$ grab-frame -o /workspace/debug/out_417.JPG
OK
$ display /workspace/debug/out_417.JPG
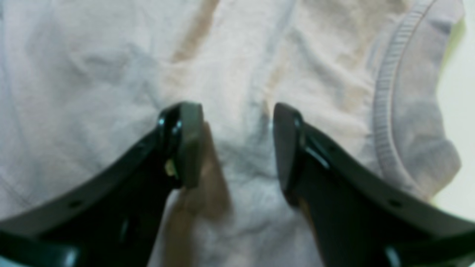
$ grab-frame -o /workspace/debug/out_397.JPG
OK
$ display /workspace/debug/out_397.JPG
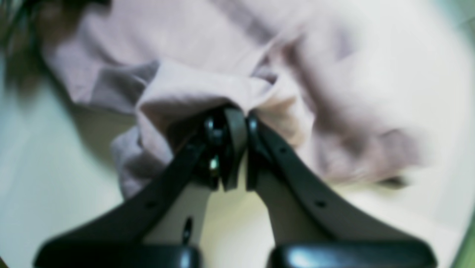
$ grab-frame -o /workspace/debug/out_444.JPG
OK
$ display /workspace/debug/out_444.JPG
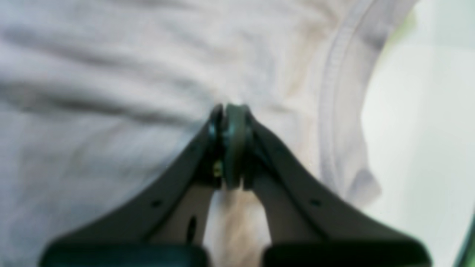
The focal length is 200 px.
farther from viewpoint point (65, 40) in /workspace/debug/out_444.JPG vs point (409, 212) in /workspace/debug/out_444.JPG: point (409, 212) in /workspace/debug/out_444.JPG
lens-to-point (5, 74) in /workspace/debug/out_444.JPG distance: 102 mm
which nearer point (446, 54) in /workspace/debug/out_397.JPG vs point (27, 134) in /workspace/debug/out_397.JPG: point (27, 134) in /workspace/debug/out_397.JPG
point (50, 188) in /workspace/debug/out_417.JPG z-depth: 138 mm
